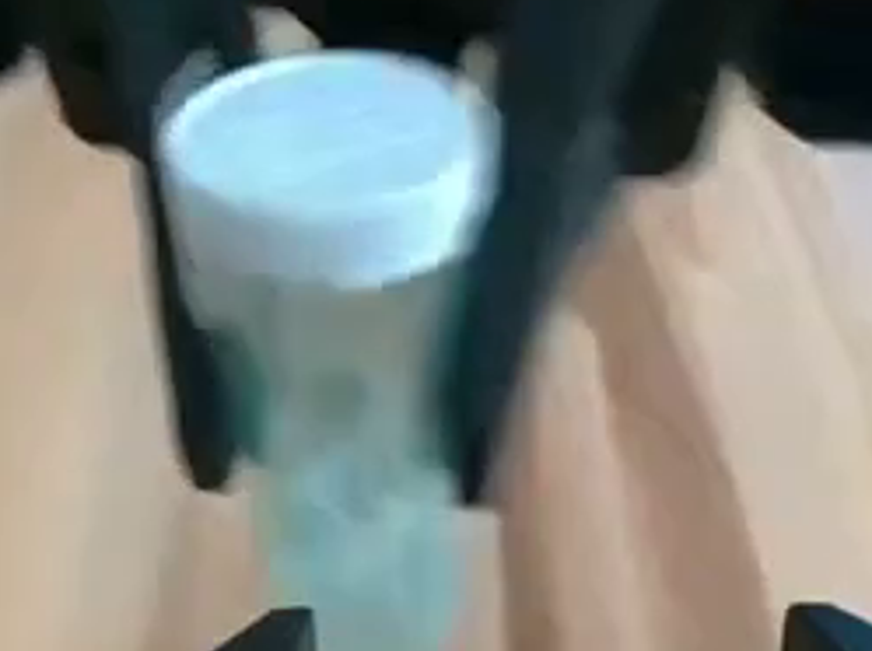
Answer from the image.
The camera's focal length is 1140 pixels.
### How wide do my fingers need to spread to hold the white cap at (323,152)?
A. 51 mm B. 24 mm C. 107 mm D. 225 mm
B. 24 mm

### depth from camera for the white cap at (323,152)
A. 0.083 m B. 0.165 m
A. 0.083 m

